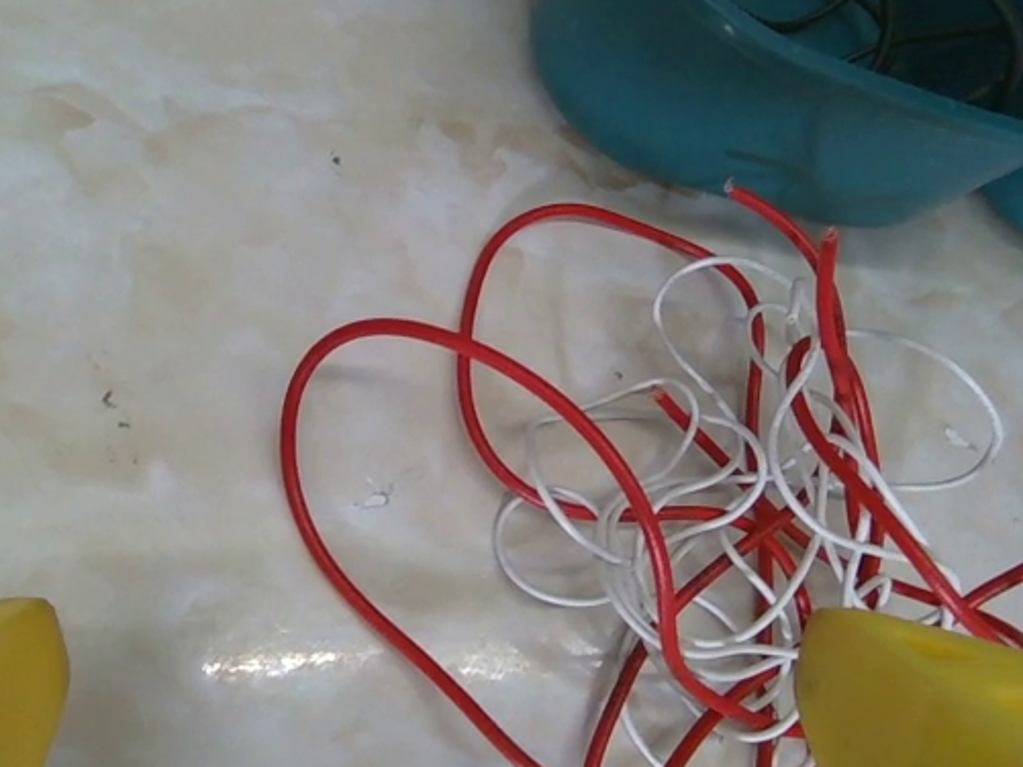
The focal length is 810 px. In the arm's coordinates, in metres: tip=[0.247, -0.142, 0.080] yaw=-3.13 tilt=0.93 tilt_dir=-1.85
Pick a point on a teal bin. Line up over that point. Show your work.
Teal bin: pixel (654, 60)
Going straight down, the gripper lands at: (300, 667)
Gap right in the picture: about 0.063 m
Gap up in the picture: about 0.129 m
Picture right, in the arm's axes = (cos(yaw), sin(yaw)) = (cos(-3.13), sin(-3.13)) = (-1.000, -0.012)
Picture up, in the arm's axes = (-sin(yaw), cos(yaw)) = (0.012, -1.000)
Move = gap right * picture right + gap up * picture up = 0.063 * (-1.000, -0.012) + 0.129 * (0.012, -1.000) = (-0.061, -0.130) m
Goal = tip + move = (0.247, -0.142) + (-0.061, -0.130) = (0.186, -0.272) m
Length of the move = sqrt((-0.061)^2 + (-0.130)^2) = 0.144 m
Lined up to begin with (within 0.02 m)? 0.144 >= 0.02, so no
